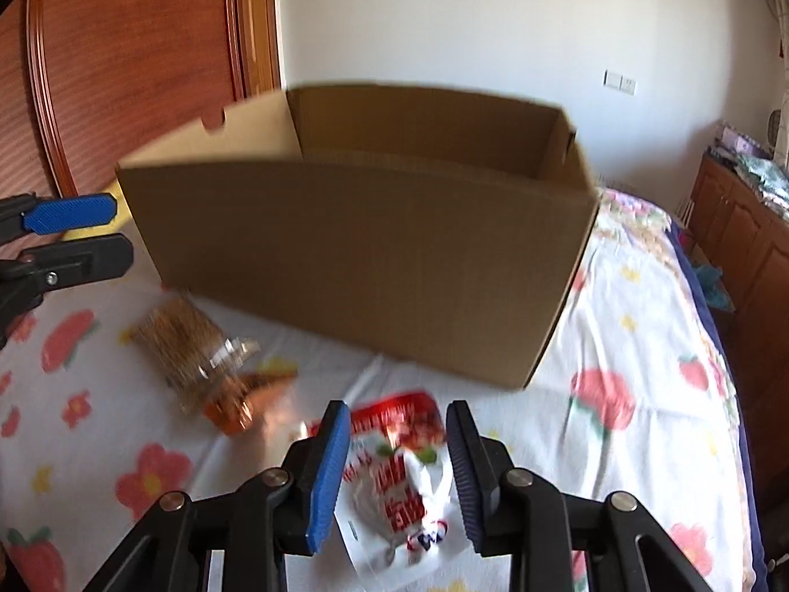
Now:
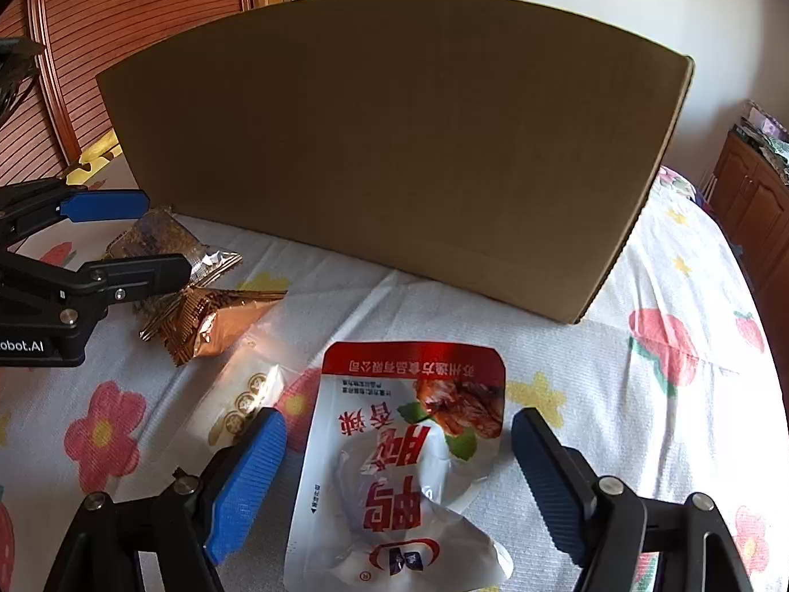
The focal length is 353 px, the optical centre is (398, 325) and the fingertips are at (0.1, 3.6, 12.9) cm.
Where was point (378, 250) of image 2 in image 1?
[363, 336]
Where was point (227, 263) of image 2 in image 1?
[248, 351]
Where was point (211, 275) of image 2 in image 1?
[236, 362]
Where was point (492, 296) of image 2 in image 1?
[456, 371]
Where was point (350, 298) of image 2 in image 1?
[348, 377]
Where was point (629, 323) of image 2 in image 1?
[571, 383]
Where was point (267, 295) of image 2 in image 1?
[283, 376]
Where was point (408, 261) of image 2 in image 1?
[389, 343]
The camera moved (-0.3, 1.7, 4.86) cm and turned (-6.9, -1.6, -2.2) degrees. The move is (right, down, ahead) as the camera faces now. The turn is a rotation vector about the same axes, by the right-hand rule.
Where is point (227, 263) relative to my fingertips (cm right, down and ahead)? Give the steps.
Same point in image 1: (248, 351)
Lens distortion: too large to triangulate
Depth ≈ 15.9 cm
Right of the camera ≈ -8.5 cm
Down from the camera ≈ -3.1 cm
Offset = (right, down, depth) - fingertips = (-8.5, -3.1, 15.9) - (0.1, 3.6, 12.9) = (-8.6, -6.7, 3.0) cm
Between the fingers? no
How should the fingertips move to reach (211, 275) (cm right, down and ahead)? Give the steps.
Same point in image 1: (236, 362)
Lens distortion: too large to triangulate
Depth ≈ 15.2 cm
Right of the camera ≈ -9.0 cm
Down from the camera ≈ -2.4 cm
Offset = (right, down, depth) - fingertips = (-9.0, -2.4, 15.2) - (0.1, 3.6, 12.9) = (-9.1, -6.0, 2.3) cm
Between the fingers? no
